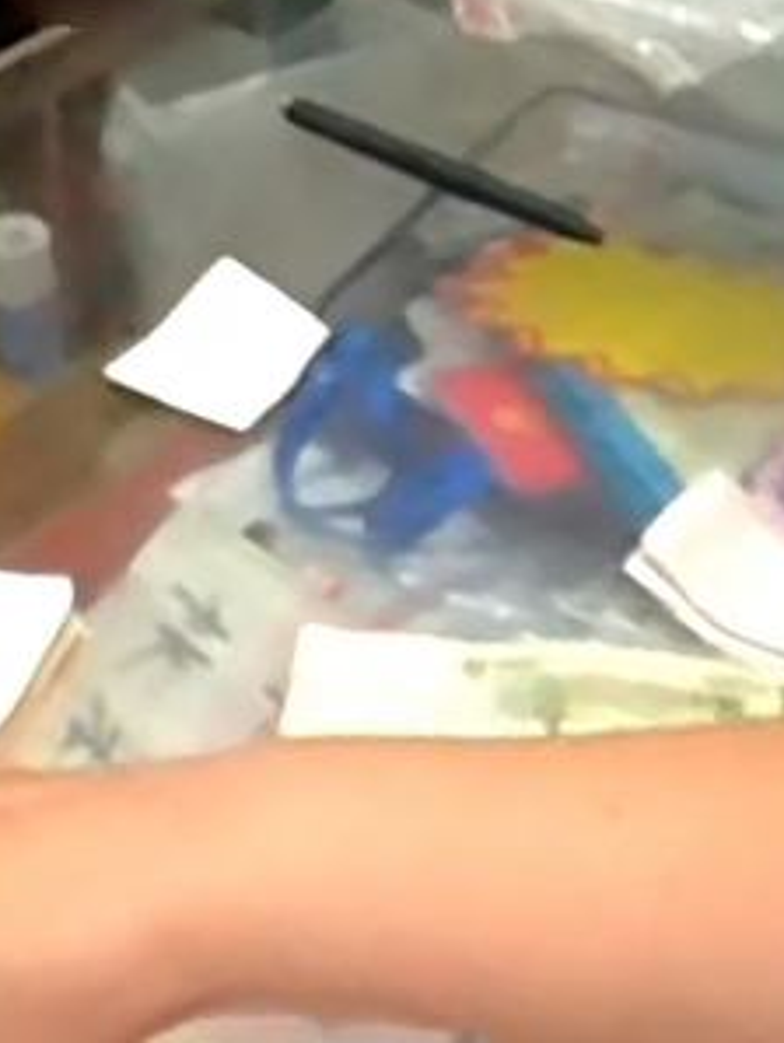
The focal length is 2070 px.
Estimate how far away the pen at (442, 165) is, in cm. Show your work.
Opposite edges: (284, 109), (603, 236)
True size across the view ≈ 11.2 cm
Apparent size = sqrt((603 - 284)^2 + (236 - 109)^2) = 343 px
Distance = focal length * true size / apparent size = 2070 * 11.2 / 343 = 67.6 cm
